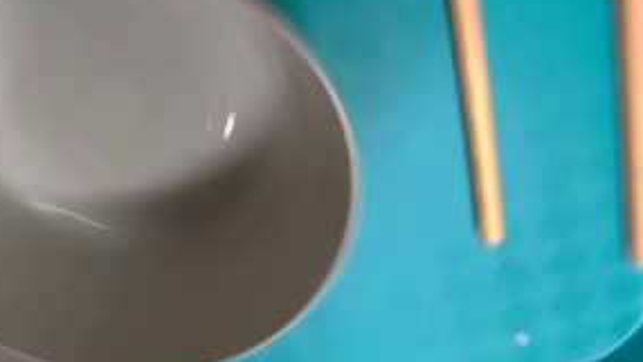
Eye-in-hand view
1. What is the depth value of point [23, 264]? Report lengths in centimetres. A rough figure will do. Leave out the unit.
19
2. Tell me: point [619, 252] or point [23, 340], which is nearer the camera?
point [23, 340]
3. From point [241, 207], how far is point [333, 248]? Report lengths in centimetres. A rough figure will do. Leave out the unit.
3
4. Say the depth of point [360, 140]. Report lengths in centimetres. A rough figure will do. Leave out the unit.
21
